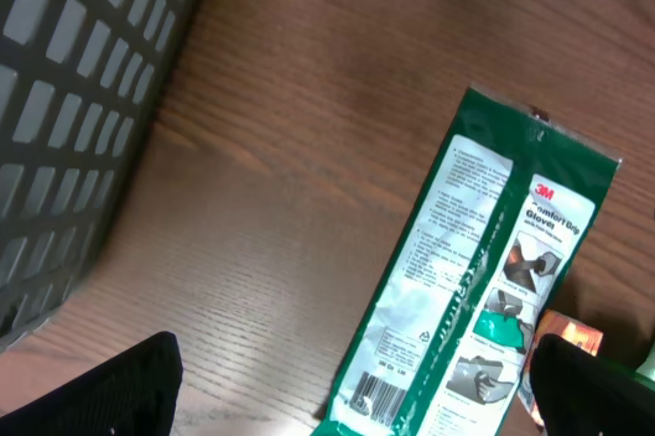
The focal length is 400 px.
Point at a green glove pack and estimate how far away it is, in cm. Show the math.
Position in the image: (519, 177)
Edge pixels: (391, 257), (537, 323)
Span in the image = √((537 − 391)² + (323 − 257)²) = 160 px
True span ≈ 12.4 cm
Depth = focal length × true span / span in the image = 400 × 12.4 / 160 = 31.0 cm
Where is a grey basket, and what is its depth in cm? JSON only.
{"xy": [66, 52], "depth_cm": 16.8}
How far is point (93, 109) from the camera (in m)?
0.20
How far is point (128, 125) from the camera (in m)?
0.25
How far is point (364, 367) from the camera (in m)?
0.31
